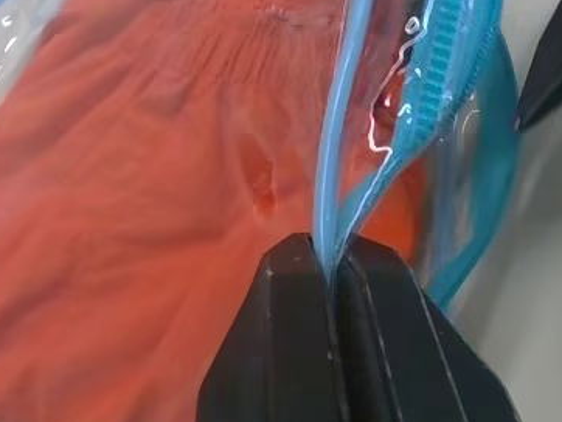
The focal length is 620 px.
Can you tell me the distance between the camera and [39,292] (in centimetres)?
16.5

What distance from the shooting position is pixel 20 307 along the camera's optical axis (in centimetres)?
16.3

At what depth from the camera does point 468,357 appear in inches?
2.66

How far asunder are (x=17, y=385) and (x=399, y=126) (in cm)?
11.9

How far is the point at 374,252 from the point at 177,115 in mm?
120

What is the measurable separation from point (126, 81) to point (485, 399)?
0.17 meters

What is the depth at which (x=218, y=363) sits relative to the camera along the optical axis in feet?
0.21

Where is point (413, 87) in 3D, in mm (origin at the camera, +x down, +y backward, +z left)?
(-21, -105, -22)

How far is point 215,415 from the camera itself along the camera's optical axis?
61 mm

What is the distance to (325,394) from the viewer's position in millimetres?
61

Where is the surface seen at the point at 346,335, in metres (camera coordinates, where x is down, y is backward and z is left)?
(0.015, -0.072, -0.008)

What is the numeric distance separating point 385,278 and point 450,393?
0.02m

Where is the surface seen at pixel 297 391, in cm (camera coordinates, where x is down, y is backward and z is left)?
(1.8, -6.0, -0.2)

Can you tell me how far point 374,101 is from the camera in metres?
0.11

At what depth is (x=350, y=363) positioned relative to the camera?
7.0cm

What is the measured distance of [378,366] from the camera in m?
0.06

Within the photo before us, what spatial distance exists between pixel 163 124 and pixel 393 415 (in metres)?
0.14
